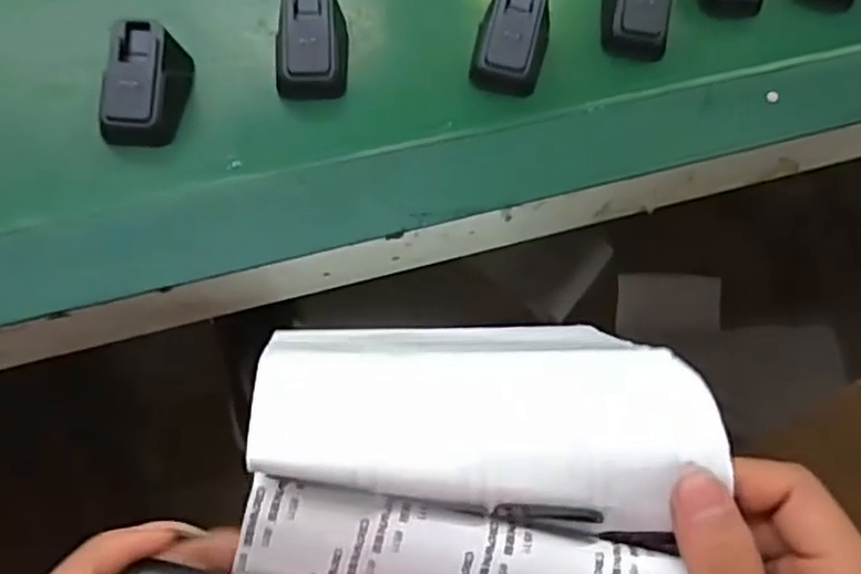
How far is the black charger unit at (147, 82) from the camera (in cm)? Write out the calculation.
Endpoints: (147, 20), (147, 147)
Actual size: about 7.4 cm
Size in pixels = 147 - 20 = 127 px
Focal length: about 740 px
Depth = focal length * actual size / size in pixels = 740 * 7.4 / 127 = 43.1 cm
